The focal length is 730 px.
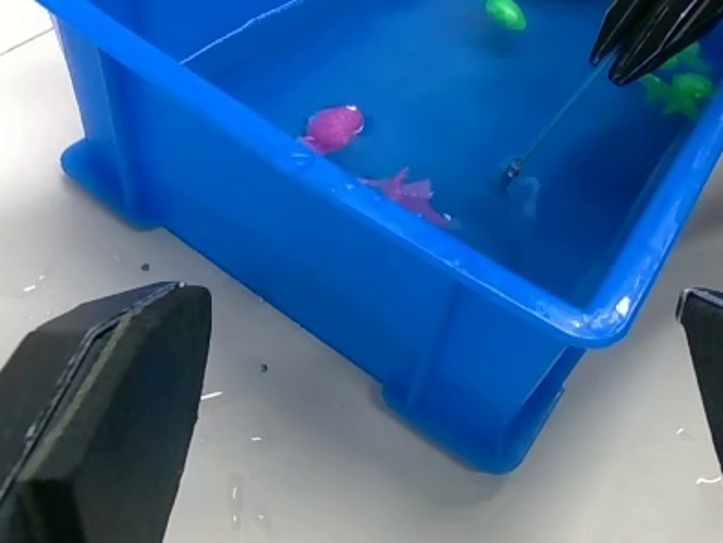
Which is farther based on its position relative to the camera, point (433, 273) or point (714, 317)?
point (433, 273)

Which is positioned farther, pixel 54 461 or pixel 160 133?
pixel 160 133

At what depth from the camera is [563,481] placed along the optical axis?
223 mm

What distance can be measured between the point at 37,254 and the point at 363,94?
0.14 metres

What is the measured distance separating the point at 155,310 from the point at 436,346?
120 millimetres

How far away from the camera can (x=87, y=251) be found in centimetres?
25.5

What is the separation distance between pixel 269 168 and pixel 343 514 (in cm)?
10.0

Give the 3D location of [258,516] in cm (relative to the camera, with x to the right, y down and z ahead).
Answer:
(-2.9, 6.9, 20.7)

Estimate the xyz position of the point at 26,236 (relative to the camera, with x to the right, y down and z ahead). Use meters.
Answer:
(-0.114, -0.012, 0.257)

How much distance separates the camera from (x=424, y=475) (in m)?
0.22

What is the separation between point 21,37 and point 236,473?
222 millimetres

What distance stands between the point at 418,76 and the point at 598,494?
0.622ft

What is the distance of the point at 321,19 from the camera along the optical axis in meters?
0.31

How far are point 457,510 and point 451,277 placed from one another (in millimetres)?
85

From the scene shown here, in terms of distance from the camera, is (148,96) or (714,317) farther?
(148,96)

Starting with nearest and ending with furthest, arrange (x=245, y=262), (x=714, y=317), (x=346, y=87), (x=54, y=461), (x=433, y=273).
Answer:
1. (x=54, y=461)
2. (x=714, y=317)
3. (x=433, y=273)
4. (x=245, y=262)
5. (x=346, y=87)

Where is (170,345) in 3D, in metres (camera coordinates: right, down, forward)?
(-0.022, 0.008, 0.084)

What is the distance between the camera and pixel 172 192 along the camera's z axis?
0.23 metres

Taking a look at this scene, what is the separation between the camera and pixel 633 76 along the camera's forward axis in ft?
0.83

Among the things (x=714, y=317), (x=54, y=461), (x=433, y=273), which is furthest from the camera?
(x=433, y=273)

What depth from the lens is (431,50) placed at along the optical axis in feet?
1.08

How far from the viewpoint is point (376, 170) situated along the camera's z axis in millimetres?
276

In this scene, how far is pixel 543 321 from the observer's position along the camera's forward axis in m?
0.16
